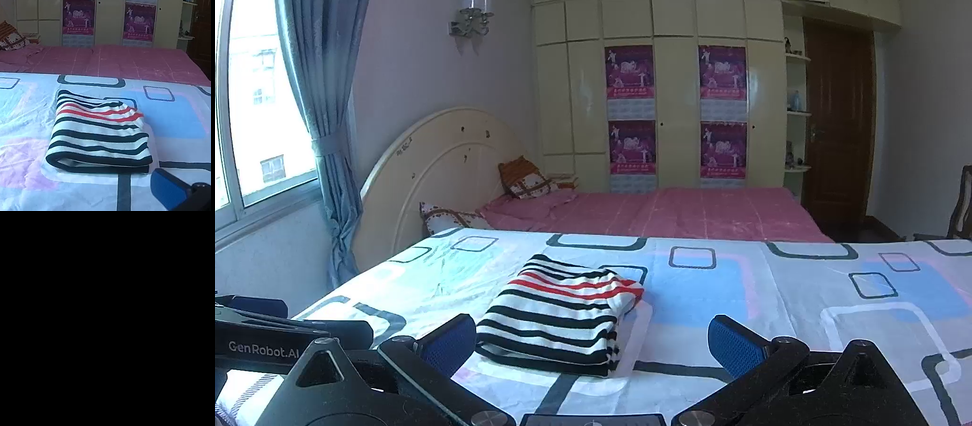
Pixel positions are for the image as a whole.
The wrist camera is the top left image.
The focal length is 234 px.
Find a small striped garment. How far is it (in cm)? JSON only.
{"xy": [100, 135], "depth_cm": 48.9}
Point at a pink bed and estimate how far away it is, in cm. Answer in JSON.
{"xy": [112, 61], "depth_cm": 173.1}
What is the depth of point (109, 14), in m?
2.491
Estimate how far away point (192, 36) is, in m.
2.765
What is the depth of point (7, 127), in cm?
55.3
